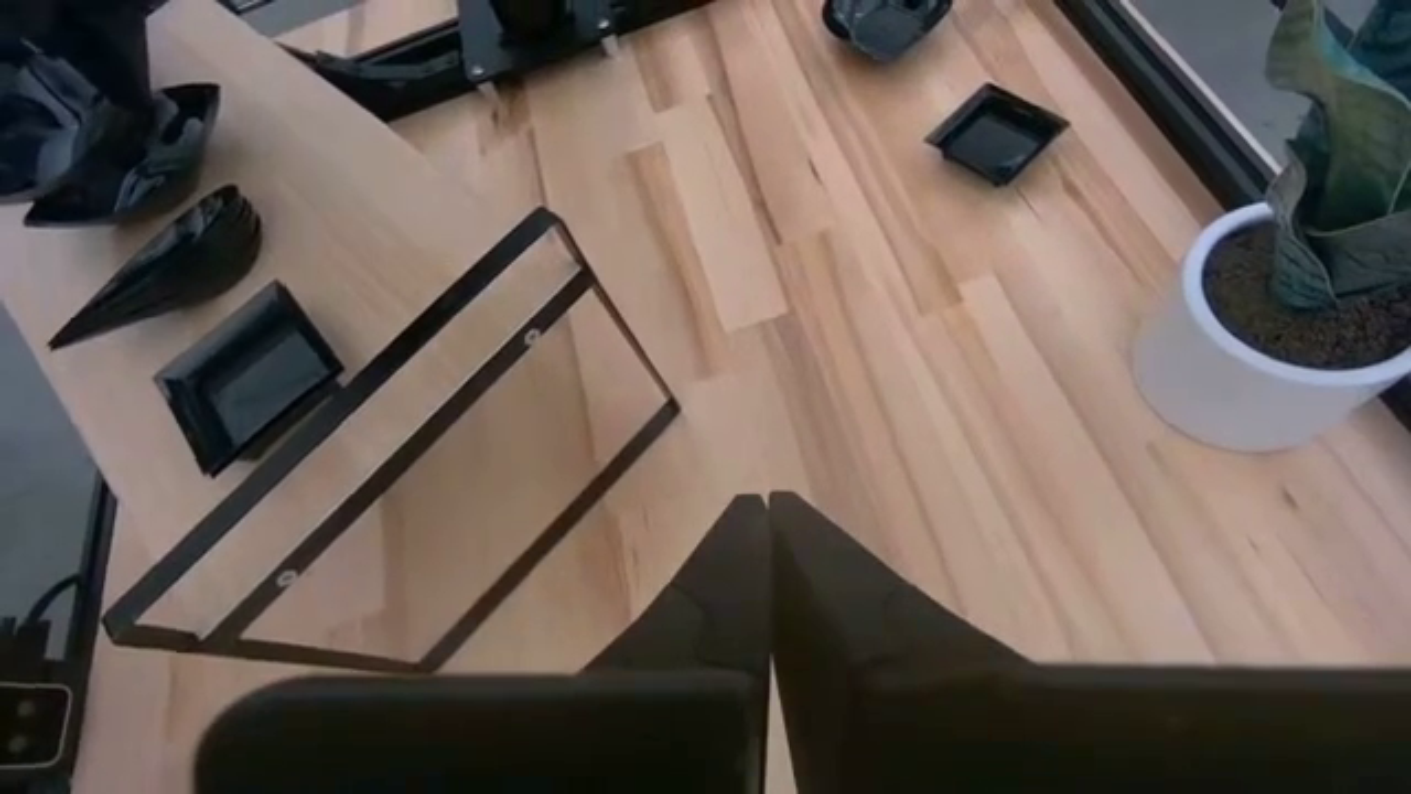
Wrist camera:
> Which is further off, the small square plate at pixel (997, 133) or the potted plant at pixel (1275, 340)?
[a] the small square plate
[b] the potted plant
[a]
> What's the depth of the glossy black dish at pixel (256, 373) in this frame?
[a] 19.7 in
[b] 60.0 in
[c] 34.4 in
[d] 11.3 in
[d]
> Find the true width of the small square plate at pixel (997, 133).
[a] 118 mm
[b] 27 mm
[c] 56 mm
[c]
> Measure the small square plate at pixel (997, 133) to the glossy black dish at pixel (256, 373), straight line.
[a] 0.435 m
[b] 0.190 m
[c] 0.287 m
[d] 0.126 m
[a]
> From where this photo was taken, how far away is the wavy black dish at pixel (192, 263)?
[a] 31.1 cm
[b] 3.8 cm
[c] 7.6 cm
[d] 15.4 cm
[a]
